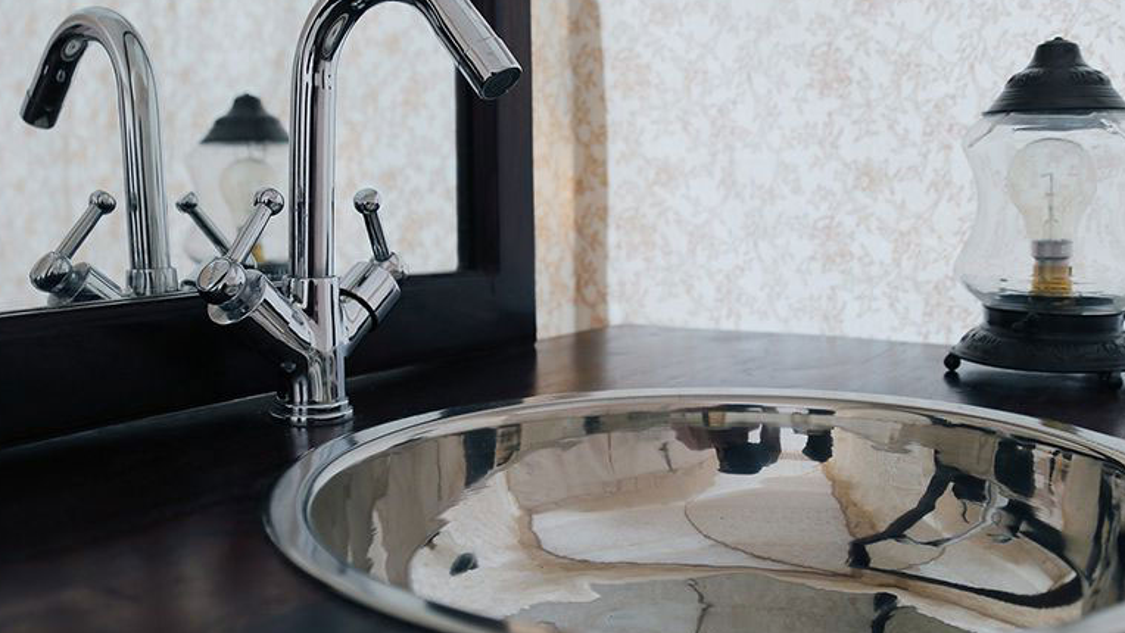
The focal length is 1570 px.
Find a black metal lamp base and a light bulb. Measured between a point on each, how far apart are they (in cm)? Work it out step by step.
Black metal lamp base: at (1055, 343), depth ≈ 103.3 cm
Light bulb: at (1052, 206), depth ≈ 115.8 cm
Difference across the image ≈ 9.8 cm
Depth difference = 115.8 − 103.3 = 12.5 cm
Total distance = √(difference across the image² + depth difference²) = √(9.8² + 12.5²) = 15.9 cm
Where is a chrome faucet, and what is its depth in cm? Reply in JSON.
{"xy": [314, 280], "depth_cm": 90.6}
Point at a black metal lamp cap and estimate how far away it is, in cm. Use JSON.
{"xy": [1058, 84], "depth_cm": 105.0}
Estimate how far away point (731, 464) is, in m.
0.96
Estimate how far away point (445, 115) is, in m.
1.19
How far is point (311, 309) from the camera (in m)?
0.90
